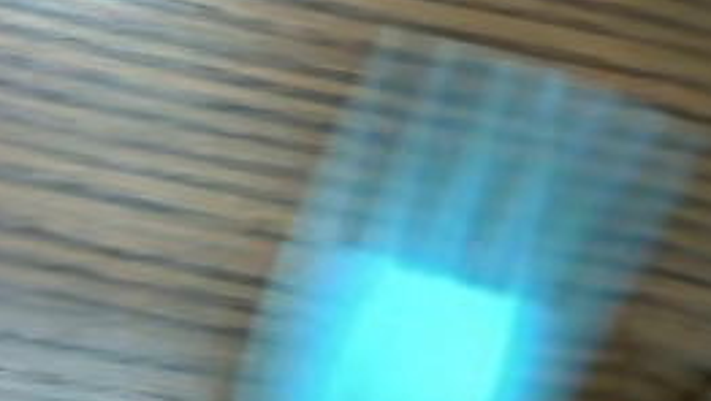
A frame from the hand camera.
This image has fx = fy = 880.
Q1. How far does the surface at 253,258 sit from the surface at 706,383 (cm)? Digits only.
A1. 5.1

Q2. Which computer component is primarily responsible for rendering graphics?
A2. The graphics processing unit (GPU)

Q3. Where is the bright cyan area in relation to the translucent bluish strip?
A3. The bright cyan area is within the lower part of the translucent bluish strip.

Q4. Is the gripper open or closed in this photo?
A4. It cannot be determined; no gripper is clearly visible.

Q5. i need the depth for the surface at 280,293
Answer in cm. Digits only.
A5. 9.5

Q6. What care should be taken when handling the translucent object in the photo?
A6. Grip it gently by its edges.

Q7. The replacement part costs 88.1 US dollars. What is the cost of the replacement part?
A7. 88.1 US dollars

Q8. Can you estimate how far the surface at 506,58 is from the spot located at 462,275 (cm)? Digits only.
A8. 2.3

